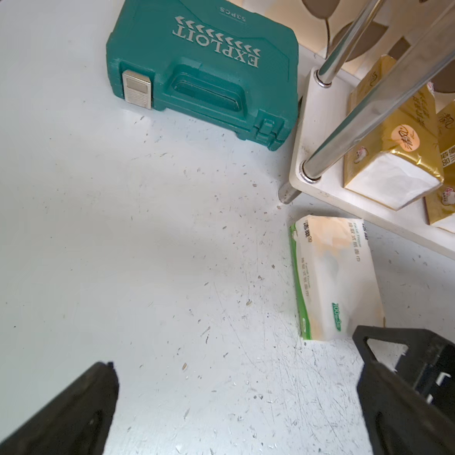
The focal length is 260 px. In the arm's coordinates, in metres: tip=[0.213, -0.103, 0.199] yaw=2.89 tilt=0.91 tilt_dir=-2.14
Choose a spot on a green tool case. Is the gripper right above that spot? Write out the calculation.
Green tool case: pixel (200, 58)
Where the gripper would land: (170, 352)
Offset right in the picture ~ 0.001 m
Offset up in the picture ~ 0.319 m
Picture right, in the arm's axes = (cos(yaw), sin(yaw)) = (cos(2.89), sin(2.89)) = (-0.969, 0.249)
Picture up, in the arm's axes = (-sin(yaw), cos(yaw)) = (-0.249, -0.969)
Move = offset right * picture right + offset up * picture up = 0.001 * (-0.969, 0.249) + 0.319 * (-0.249, -0.969) = (-0.080, -0.309) m
New position = tip + move = (0.213, -0.103) + (-0.080, -0.309) = (0.133, -0.412) m
Distance to move = sqrt((-0.080)**2 + (-0.309)**2) = 0.319 m
Lined up (within 0.02 m)? 0.319 >= 0.02, so no
